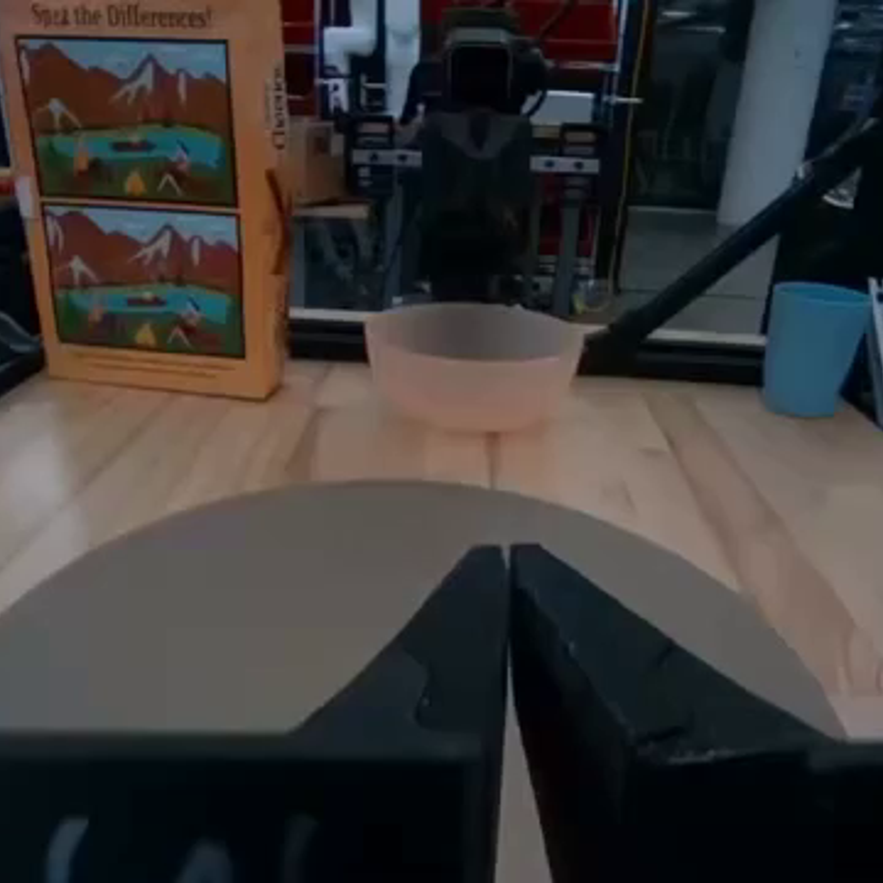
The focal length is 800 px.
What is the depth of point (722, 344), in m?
0.806
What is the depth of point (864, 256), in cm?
71.5
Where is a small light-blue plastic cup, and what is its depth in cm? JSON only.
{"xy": [820, 315], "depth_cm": 65.5}
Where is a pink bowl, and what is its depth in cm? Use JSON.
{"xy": [486, 339], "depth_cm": 68.2}
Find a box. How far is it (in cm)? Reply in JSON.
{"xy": [143, 82], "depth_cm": 57.3}
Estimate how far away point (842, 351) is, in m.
0.670
